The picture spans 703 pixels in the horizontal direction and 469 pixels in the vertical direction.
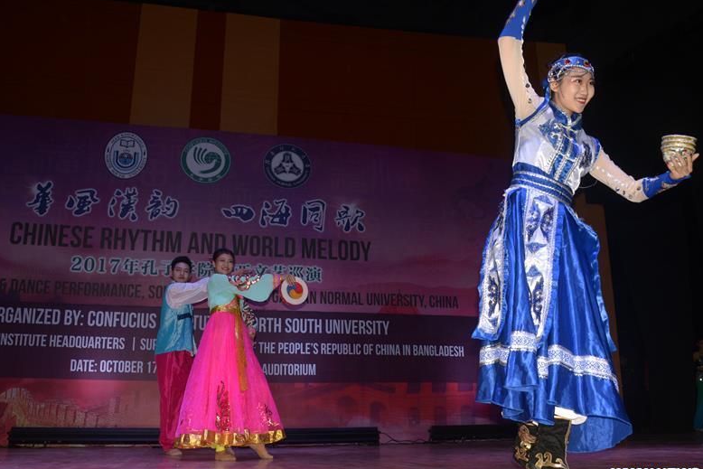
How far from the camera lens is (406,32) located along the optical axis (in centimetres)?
660

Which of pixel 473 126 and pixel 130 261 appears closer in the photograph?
pixel 130 261

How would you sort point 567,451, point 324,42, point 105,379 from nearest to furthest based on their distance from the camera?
point 567,451 < point 105,379 < point 324,42

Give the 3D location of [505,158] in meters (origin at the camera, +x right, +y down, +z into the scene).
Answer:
(1.57, -0.77, 6.57)

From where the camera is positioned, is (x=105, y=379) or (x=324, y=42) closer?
(x=105, y=379)

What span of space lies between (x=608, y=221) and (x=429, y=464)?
645 centimetres

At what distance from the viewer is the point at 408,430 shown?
5742mm

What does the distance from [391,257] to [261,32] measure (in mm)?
2528

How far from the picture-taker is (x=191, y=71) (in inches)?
238

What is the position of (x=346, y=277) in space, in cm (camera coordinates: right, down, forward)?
(-5, 39, 586)

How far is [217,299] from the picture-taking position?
155 inches

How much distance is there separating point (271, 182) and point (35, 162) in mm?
2036

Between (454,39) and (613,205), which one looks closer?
(454,39)

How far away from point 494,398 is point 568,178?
803 millimetres

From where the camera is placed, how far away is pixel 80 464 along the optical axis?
3.45 metres

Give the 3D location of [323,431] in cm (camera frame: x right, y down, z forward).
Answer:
(-24, 166, 545)

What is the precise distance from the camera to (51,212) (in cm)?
547

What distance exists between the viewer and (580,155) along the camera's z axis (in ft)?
7.48

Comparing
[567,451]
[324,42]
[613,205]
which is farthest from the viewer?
[613,205]

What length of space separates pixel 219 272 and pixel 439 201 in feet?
9.41

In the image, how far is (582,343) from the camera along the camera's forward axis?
2.04 meters

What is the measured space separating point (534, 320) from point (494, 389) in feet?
0.88

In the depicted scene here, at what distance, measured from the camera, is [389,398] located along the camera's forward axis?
18.8ft
